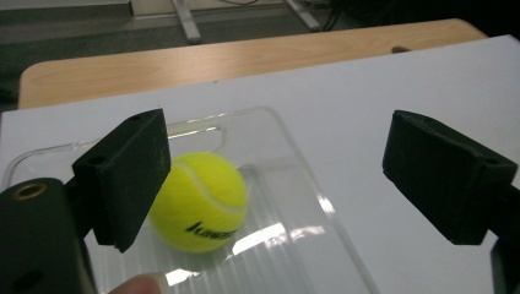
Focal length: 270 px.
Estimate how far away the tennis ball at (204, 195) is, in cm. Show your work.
Real size ≈ 6.5 cm
Edges: (181, 249), (222, 156)
Size in pixels = √((222 - 181)² + (249 - 156)²) = 102 px
Distance = focal length × real size / size in pixels = 270 × 6.5 / 102 = 17.2 cm
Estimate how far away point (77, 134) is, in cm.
24.5
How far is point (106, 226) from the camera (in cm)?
7.0
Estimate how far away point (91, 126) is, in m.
0.251
